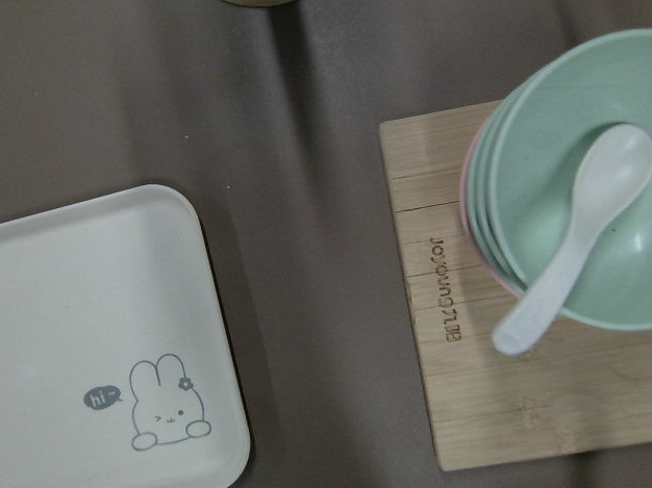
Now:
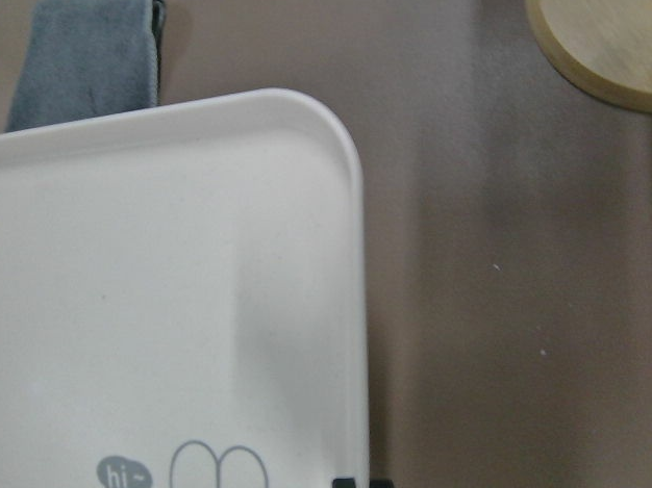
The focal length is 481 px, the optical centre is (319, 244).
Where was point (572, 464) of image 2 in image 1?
[269, 257]
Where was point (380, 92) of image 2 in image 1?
[82, 25]
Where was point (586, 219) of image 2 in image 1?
[244, 90]
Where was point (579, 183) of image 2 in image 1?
[235, 66]
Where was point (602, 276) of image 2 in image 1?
[261, 126]
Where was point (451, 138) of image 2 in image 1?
[142, 51]
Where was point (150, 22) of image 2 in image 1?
out of view
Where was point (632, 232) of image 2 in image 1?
[274, 92]
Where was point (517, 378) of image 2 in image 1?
[223, 211]
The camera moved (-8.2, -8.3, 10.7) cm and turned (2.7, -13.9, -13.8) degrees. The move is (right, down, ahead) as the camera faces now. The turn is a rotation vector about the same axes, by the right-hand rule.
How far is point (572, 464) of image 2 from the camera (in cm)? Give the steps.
Match in image 1: (269, 257)
Lens distortion: small
Without the rotation = (269, 257) rotated by (-2.7, 13.9, 13.8) degrees = (381, 281)
Parallax in x = 381 - 572 = -191 px
Pixels from centre = 381 - 319 = 62 px
Depth = (focal length * move right - pixels from centre * move ahead) / parallax = (481 * (-8.2) - 62 * 10.7) / (-191) = (-3944.2 - 663.4) / (-191) = -4607.6 / (-191) = 24.1 cm
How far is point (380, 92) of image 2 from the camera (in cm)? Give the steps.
Match in image 1: (82, 25)
Lens distortion: small
Without the rotation = (82, 25) rotated by (-2.7, 13.9, 13.8) degrees = (266, 34)
Parallax in x = 266 - 380 = -114 px
Pixels from centre = 266 - 319 = -53 px
Depth = (focal length * move right - pixels from centre * move ahead) / parallax = (481 * (-8.2) - (-53) * 10.7) / (-114) = (-3944.2 - (-567.1)) / (-114) = -3377.1 / (-114) = 29.6 cm
